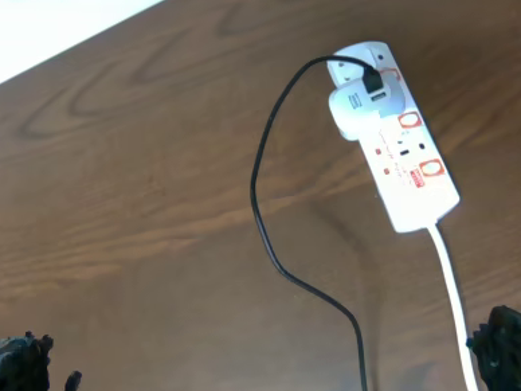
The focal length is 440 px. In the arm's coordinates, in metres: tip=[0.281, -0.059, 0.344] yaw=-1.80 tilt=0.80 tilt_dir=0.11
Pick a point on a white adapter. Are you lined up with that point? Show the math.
White adapter: at (377, 116)
Going straight down, the gripper lands at: (365, 346)
Error right in the image ≈ 0.031 m
Error up in the image ≈ 0.206 m
Image right, in the arm's axes = (cos(yaw), sin(yaw)) = (cos(-1.80), sin(-1.80)) = (-0.227, -0.974)
Image up, in the arm's axes = (-sin(yaw), cos(yaw)) = (0.974, -0.227)
Move = error right × image right + error up × image up = 0.031 × (-0.227, -0.974) + 0.206 × (0.974, -0.227) = (0.194, -0.077) m
Target = tip + move = (0.281, -0.059) + (0.194, -0.077) = (0.475, -0.136) m
Distance to move = √(0.194² + (-0.077)²) = 0.209 m
Lined up (within 0.02 m)? 0.209 ≥ 0.02, so no
